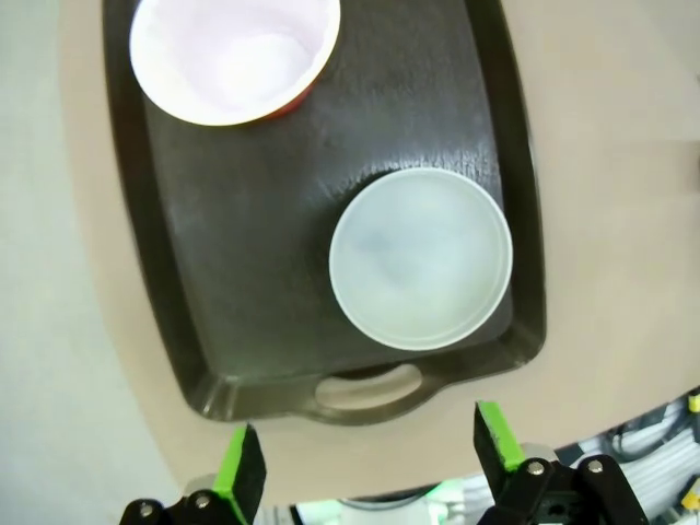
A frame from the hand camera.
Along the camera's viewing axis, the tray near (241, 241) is 27.4 centimeters out.
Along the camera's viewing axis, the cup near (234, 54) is 22.9 centimeters out.
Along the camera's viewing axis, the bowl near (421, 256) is 26.7 centimeters out.
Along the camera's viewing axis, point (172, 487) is 32.9 centimeters out.
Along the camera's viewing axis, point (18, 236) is 25.3 centimeters out.
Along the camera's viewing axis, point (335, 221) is 27.5 centimeters out.
